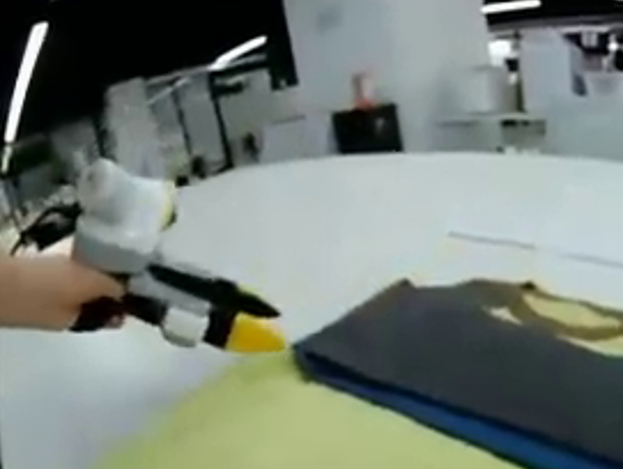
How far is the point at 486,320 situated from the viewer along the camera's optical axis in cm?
37.3

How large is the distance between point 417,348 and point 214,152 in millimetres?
5553

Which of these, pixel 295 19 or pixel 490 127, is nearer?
pixel 490 127

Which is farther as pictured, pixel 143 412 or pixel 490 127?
pixel 490 127

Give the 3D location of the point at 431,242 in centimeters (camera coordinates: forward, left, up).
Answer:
(60.1, -14.8, -0.8)

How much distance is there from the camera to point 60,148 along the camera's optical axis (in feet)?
16.407

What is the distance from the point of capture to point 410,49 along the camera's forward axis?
10.089 feet

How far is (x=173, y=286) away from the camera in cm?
37.0

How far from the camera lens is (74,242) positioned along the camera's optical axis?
1.095 feet

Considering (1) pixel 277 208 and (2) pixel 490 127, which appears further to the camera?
(2) pixel 490 127

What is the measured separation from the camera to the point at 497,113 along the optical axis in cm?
268.5

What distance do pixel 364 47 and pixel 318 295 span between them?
3013mm

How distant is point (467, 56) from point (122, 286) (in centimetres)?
349.8

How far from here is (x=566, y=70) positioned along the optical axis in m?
2.274

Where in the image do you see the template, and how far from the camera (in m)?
[532, 389], 0.279 m

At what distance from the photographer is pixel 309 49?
11.643 feet

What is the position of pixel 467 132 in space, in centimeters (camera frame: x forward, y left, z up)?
(304.8, -97.7, 70.5)

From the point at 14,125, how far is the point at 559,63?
5118mm
